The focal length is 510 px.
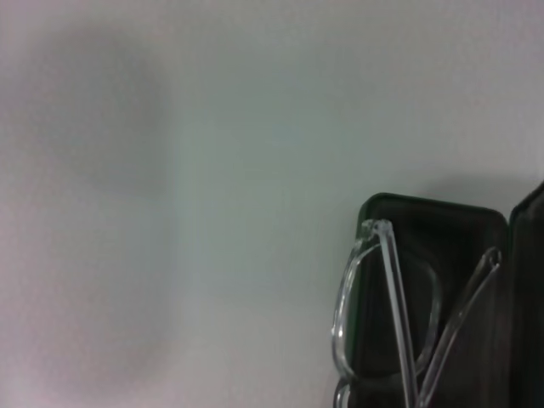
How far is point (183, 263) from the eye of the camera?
0.248 meters

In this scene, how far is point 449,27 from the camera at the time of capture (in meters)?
0.269

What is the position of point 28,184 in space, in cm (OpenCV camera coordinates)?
(-12.2, -1.0, 25.4)

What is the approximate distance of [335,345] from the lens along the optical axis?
9.35 inches

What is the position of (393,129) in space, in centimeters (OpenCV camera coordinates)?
(5.9, -3.9, 26.4)

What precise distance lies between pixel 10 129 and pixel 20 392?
0.413 feet

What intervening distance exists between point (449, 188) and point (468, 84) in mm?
54

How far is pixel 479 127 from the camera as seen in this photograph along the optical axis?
260 millimetres

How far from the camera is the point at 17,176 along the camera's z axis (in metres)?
0.254

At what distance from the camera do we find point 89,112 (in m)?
0.262

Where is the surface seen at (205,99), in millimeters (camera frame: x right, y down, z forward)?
(-37, -55, 266)

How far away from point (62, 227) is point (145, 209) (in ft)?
0.131

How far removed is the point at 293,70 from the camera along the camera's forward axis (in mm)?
269

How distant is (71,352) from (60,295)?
0.088 feet

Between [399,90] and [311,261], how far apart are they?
100mm

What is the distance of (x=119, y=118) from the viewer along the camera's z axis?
26.2 cm

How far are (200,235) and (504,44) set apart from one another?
0.596 feet

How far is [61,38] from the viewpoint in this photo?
10.64 inches
